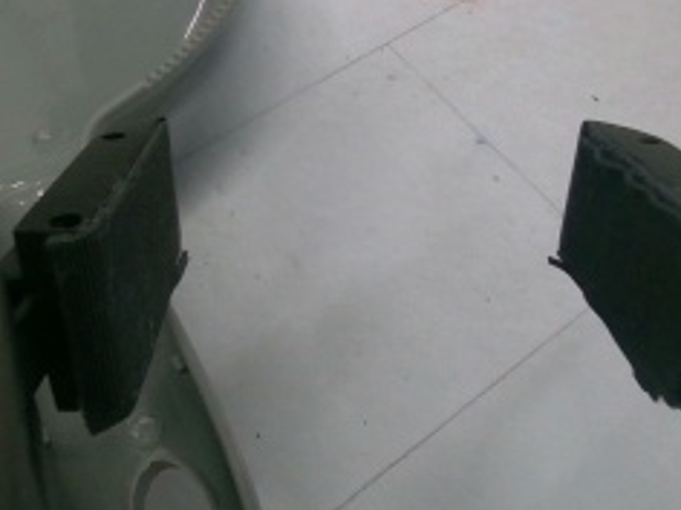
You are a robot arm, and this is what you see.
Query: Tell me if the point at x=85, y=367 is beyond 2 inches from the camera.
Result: yes
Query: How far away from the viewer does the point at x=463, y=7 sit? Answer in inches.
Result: 7.3 inches
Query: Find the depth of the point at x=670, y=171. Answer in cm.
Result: 8.6 centimeters
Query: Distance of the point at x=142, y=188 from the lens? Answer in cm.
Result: 9.0 centimeters
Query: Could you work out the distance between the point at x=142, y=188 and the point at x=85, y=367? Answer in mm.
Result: 26 millimeters
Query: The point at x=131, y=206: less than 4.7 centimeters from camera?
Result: no
